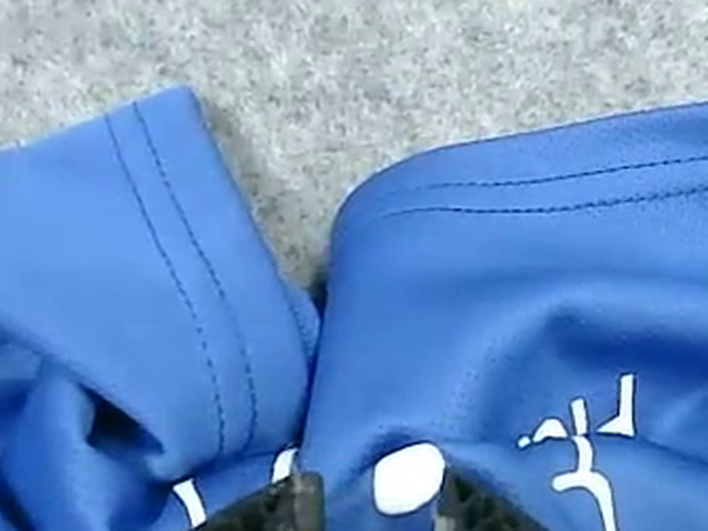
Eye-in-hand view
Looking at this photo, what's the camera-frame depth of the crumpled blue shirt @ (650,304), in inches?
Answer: 6.1 inches
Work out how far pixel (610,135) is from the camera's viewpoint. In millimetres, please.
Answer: 172 millimetres
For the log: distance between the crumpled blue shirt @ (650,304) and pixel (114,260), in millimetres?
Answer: 87 millimetres
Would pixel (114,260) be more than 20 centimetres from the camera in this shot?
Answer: nope
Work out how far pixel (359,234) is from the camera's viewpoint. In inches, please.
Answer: 6.4 inches
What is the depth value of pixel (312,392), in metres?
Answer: 0.148 metres
